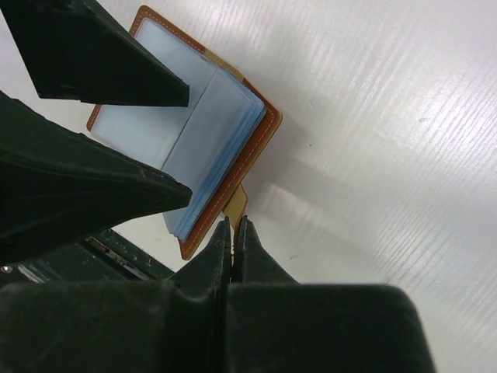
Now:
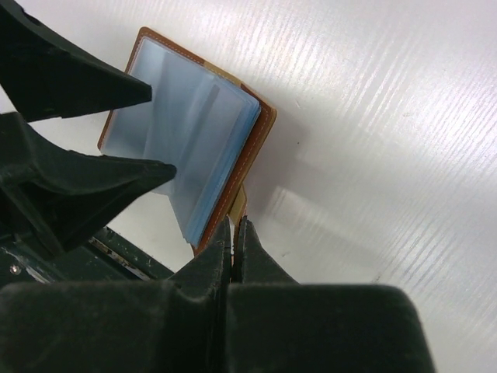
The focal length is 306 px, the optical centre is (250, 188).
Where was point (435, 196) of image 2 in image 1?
[430, 196]
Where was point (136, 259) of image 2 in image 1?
[135, 258]
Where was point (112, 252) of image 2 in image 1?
[109, 251]
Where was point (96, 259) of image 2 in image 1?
[94, 258]
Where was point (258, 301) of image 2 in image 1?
on the gripper
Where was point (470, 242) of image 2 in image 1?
[464, 241]
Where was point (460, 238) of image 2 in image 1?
[454, 237]
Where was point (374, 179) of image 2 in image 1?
[371, 179]
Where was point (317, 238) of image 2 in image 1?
[313, 237]
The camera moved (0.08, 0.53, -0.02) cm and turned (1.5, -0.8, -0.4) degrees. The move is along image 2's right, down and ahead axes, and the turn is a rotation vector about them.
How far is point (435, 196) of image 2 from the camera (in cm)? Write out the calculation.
Same point in image 1: (430, 196)
Lens distortion: small
With the camera's turn undone = (430, 196) rotated by (-1.5, 0.8, 0.4) degrees = (436, 205)
Parallax in y = 205 − 196 = 9 px, too small to triangulate
Depth ≈ 18.0 cm
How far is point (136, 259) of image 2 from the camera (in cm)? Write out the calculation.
Same point in image 1: (135, 258)
Lens distortion: small
With the camera's turn undone = (135, 258) rotated by (-1.5, 0.8, 0.4) degrees = (139, 265)
Parallax in y = 265 − 259 = 6 px, too small to triangulate
Depth ≈ 27.2 cm
